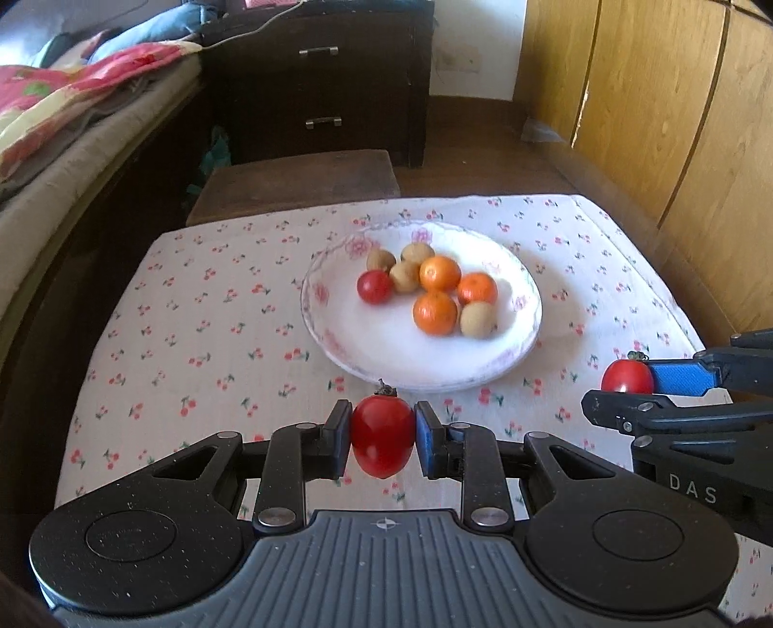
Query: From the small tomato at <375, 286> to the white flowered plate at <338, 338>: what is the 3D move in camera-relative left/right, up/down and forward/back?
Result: 1.0 inches to the left, then 1.6 inches down, then 0.8 inches back.
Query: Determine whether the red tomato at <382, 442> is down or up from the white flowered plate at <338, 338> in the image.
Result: Down.
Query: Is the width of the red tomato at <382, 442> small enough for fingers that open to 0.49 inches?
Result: Nope.
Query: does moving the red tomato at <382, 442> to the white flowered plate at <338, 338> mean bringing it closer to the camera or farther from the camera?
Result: Farther.
